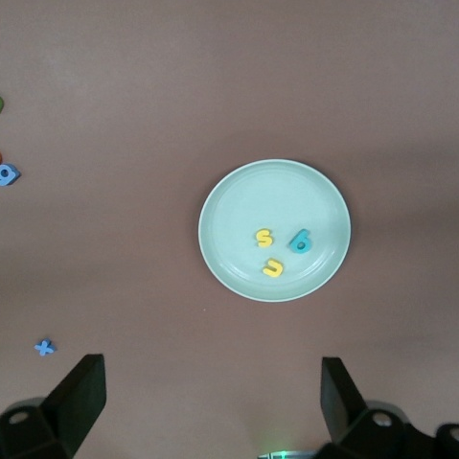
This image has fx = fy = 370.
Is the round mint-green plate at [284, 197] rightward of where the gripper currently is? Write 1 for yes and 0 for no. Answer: 1
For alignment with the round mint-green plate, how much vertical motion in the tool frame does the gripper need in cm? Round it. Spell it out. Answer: Six centimetres up
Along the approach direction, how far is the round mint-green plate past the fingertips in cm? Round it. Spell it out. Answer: Thirty-three centimetres
